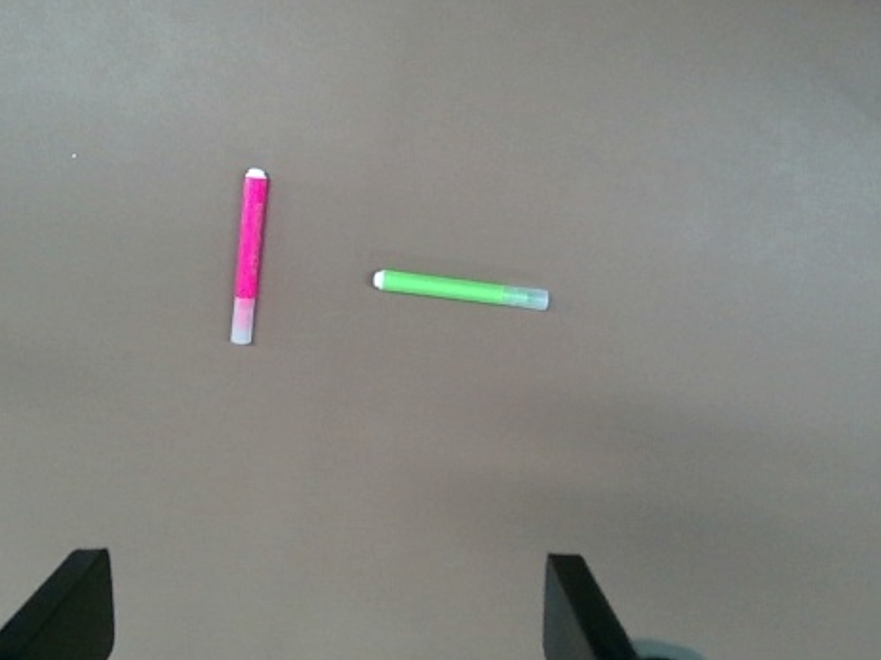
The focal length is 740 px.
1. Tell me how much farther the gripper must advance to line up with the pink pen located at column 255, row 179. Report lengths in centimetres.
40.1 cm
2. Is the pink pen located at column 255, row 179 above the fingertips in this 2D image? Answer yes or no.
yes
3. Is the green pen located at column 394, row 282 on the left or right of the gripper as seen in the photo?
right
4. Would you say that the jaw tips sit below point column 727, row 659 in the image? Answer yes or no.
no
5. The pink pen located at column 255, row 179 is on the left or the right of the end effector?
left
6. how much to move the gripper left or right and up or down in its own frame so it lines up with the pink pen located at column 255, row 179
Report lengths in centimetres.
8.2 cm to the left; 10.8 cm up
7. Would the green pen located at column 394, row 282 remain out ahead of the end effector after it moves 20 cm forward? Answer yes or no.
yes
